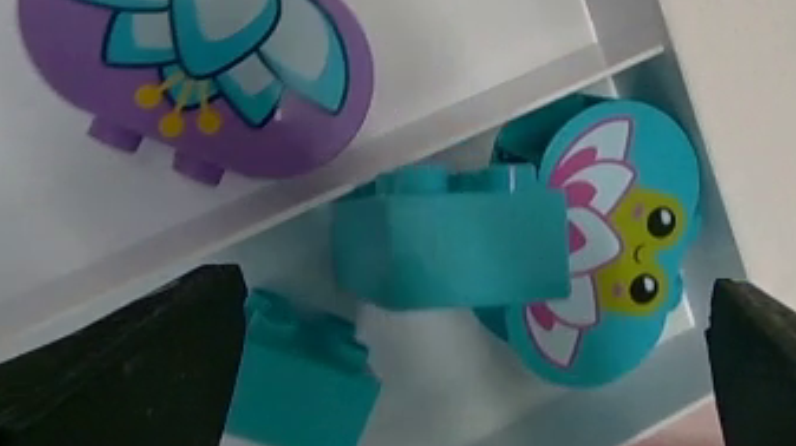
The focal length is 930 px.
If a horizontal line sweeps down the photo from its top edge, which would it touch first, the small block located at (301, 378) or the purple rounded lego located at (197, 43)?
(A) the purple rounded lego
(B) the small block
Answer:
A
If this photo were flipped top to bottom, which half would the purple rounded lego located at (197, 43) appear in, right or left?
(A) right
(B) left
Answer:
B
Were the purple rounded lego located at (197, 43) exchanged with an item placed at the very middle of the picture, in which direction, left or right, would the purple rounded lego located at (197, 43) be carried?
(A) left
(B) right
Answer:
B
